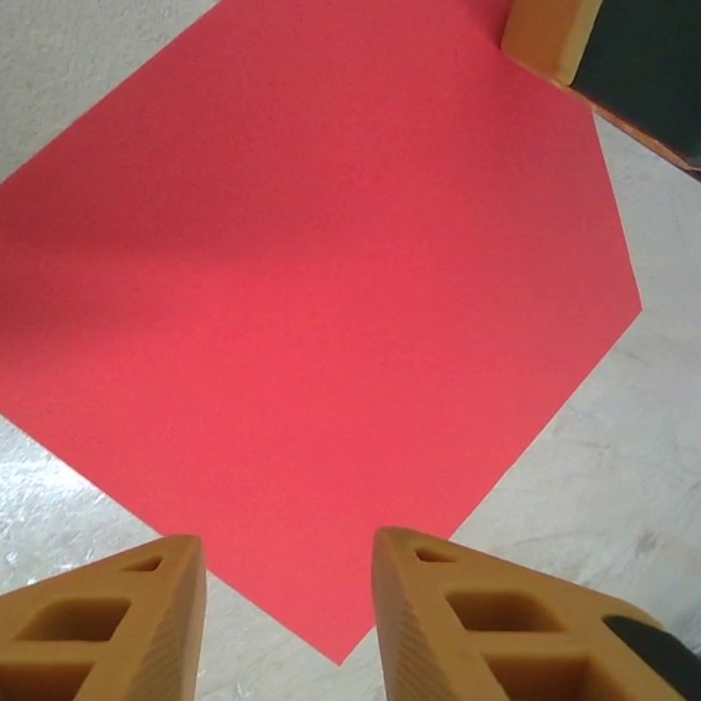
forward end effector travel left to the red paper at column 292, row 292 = 7.7 cm.
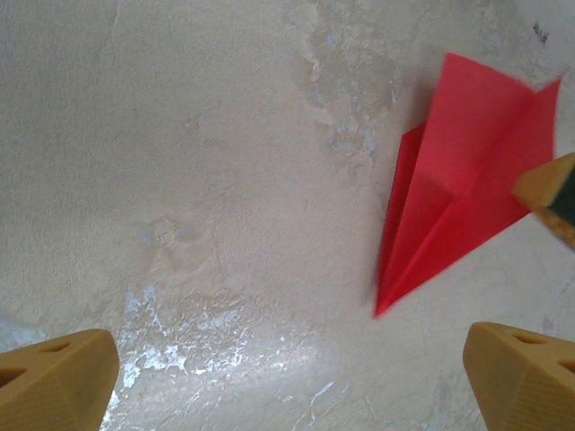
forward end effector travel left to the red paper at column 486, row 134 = 19.7 cm.
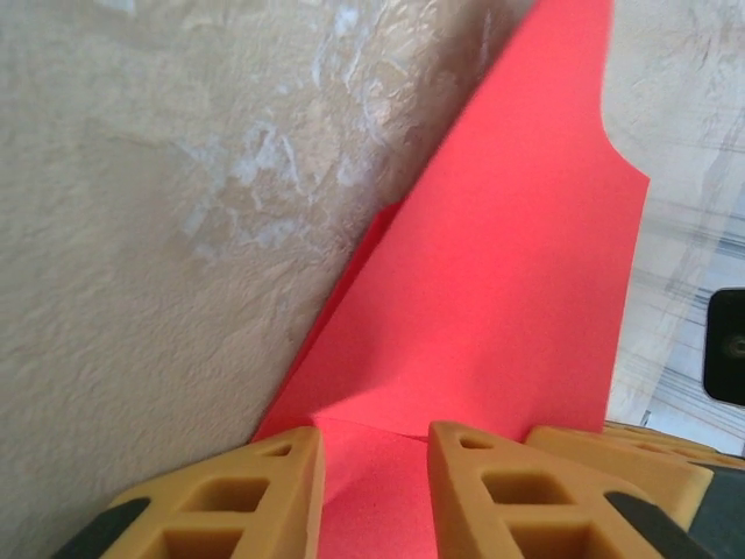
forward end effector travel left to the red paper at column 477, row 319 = 2.9 cm.
